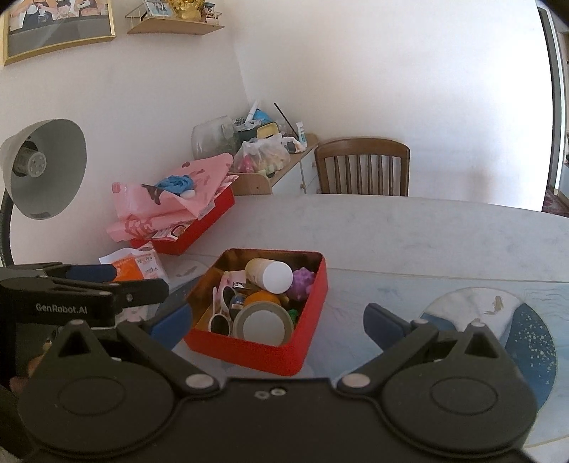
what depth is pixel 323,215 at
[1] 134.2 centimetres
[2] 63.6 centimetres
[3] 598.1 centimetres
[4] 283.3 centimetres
2
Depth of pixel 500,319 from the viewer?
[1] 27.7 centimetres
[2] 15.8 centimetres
1
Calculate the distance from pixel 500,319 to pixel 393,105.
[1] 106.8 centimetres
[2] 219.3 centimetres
1
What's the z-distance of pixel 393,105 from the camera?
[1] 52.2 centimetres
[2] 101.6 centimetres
2
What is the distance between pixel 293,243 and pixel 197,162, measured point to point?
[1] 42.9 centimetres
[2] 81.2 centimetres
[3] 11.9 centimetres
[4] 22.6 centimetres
1
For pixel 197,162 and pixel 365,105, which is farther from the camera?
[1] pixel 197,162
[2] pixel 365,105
2
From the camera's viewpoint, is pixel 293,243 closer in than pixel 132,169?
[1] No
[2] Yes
2
